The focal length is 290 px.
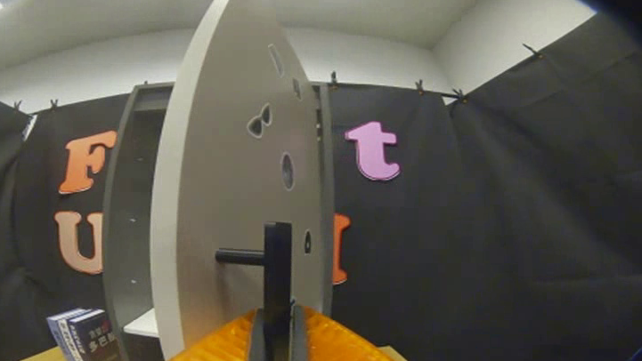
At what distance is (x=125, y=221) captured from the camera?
512 mm

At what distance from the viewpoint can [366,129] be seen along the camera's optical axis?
3.856 ft

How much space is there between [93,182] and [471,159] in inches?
64.46

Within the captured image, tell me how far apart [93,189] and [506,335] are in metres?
1.85

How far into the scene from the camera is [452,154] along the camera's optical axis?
1.19 metres

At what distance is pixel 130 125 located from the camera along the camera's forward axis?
0.53m

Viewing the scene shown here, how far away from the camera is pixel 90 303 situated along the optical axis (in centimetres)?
79.5

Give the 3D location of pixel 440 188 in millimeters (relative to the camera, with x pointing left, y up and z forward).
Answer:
(-494, -29, 1136)

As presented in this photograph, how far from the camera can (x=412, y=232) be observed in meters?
1.08

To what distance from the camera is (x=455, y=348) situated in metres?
0.94

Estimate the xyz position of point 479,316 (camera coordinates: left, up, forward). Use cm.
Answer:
(-69.4, -61.7, 96.7)

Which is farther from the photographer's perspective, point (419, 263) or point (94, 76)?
point (94, 76)

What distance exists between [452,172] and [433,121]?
10.74 inches

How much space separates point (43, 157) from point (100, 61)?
1.29m

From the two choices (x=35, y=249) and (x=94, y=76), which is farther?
(x=94, y=76)

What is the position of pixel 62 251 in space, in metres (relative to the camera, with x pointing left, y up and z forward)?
(1.079, -0.311, 0.833)

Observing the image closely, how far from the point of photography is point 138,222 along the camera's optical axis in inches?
22.06

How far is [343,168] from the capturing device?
111.8cm

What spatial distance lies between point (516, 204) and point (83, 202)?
1.77 metres

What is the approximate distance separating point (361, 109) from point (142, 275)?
106.0 cm
